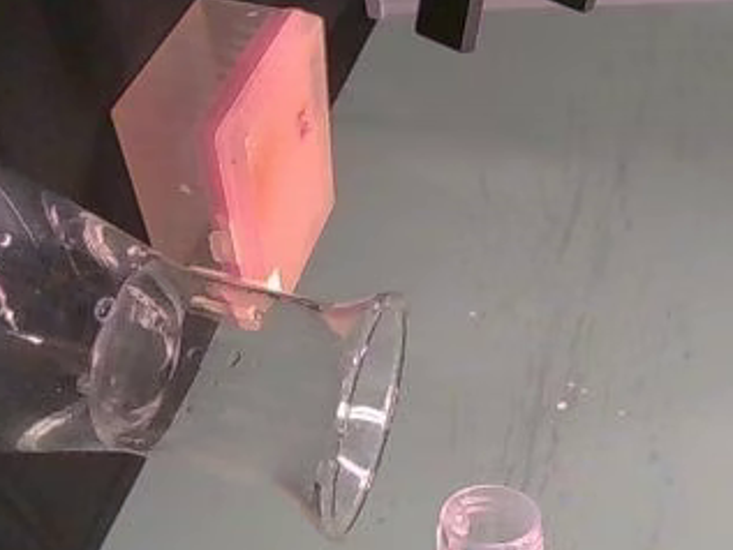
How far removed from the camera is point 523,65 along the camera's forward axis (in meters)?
1.127

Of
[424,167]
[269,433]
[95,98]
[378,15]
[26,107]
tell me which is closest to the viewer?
[269,433]

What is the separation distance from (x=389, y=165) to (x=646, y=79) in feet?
1.152

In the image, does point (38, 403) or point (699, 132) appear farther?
point (699, 132)

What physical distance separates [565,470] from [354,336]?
705 millimetres

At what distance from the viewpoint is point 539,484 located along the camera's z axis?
801 millimetres

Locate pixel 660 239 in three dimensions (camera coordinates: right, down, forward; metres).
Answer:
(0.318, -0.039, 0.961)

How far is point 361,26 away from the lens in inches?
24.07

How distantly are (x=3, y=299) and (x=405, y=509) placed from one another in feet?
2.223

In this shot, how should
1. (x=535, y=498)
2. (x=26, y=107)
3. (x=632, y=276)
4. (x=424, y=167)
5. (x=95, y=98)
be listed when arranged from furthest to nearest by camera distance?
1. (x=424, y=167)
2. (x=632, y=276)
3. (x=535, y=498)
4. (x=95, y=98)
5. (x=26, y=107)

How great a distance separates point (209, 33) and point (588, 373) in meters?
0.599

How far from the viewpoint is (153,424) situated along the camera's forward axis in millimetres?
158

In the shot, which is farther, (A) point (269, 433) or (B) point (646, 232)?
(B) point (646, 232)

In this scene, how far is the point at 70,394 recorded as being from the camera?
156 millimetres

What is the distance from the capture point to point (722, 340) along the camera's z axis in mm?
884

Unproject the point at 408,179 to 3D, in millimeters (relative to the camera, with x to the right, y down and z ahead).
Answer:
(48, -107, 1020)

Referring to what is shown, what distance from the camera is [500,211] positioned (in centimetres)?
98.8

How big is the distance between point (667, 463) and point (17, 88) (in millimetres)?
681

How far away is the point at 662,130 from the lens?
1.056m

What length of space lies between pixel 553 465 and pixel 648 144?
1.415 feet

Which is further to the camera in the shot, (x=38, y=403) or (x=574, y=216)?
(x=574, y=216)

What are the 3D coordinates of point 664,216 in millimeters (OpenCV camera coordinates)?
(329, -65, 978)

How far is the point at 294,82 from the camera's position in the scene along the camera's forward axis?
37.1 centimetres
